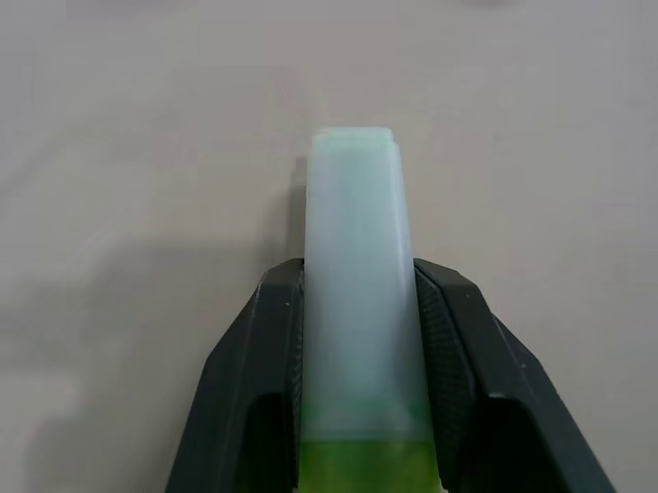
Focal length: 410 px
Of the point at (287, 461) and the light-green marker at (355, 258), the camera is farther from the light-green marker at (355, 258).
The camera's distance to the point at (429, 280) comes out to 8 centimetres.
The image puts the point at (291, 211) at a depth of 11 centimetres.
In terms of distance to the camera, between the point at (315, 276) and the point at (255, 332) the larger belongs to the point at (315, 276).
Measured from the camera, the point at (356, 343) is 8 centimetres away.
The distance separating the point at (356, 343) and the light-green marker at (355, 258) is roughly 2 centimetres.
Relative to the camera, the point at (375, 173) sits at a depth of 10 centimetres.
